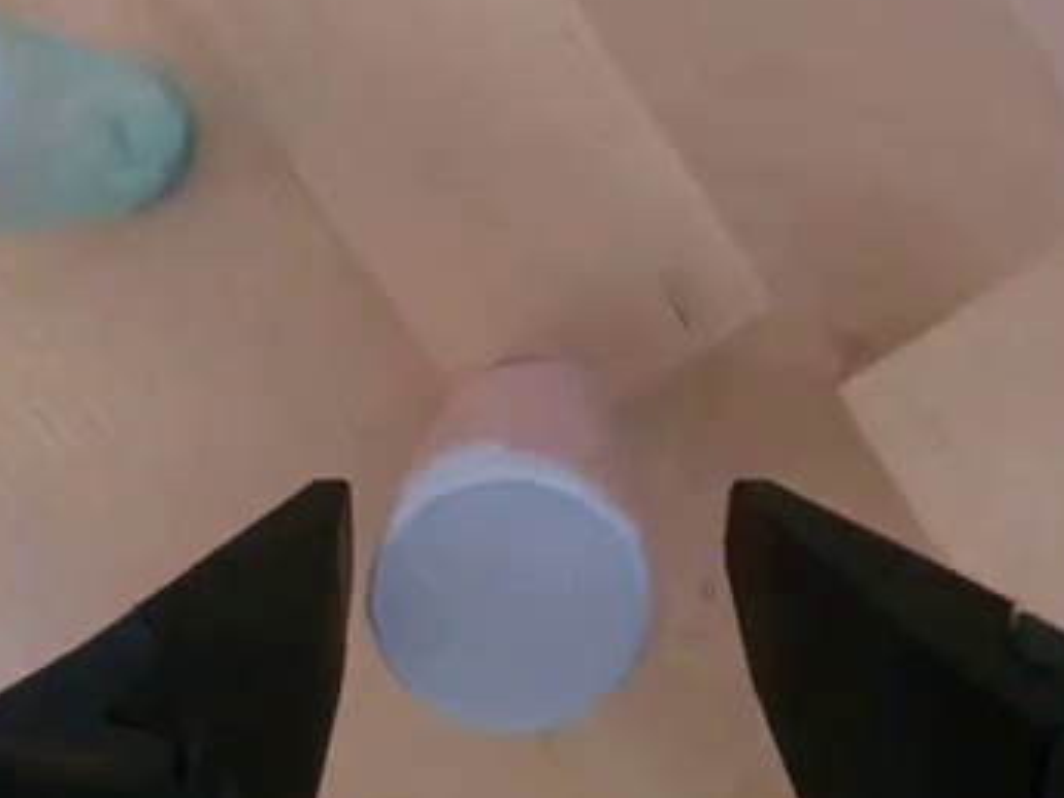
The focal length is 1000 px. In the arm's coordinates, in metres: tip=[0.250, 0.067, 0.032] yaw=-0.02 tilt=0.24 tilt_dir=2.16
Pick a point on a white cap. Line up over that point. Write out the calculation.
White cap: pixel (511, 589)
Where the gripper would land: (556, 531)
Offset right in the picture ~ -0.003 m
Offset up in the picture ~ 0.003 m
Picture right, in the arm's axes = (cos(yaw), sin(yaw)) = (cos(-0.02), sin(-0.02)) = (1.000, -0.020)
Picture up, in the arm's axes = (-sin(yaw), cos(yaw)) = (0.020, 1.000)
Move = offset right * picture right + offset up * picture up = -0.003 * (1.000, -0.020) + 0.003 * (0.020, 1.000) = (-0.003, 0.003) m
Goal = tip + move = (0.250, 0.067) + (-0.003, 0.003) = (0.247, 0.070) m
Length of the move = sqrt((-0.003)**2 + 0.003**2) = 0.004 m
Lined up already (within 0.02 m)? 0.004 < 0.02, so yes
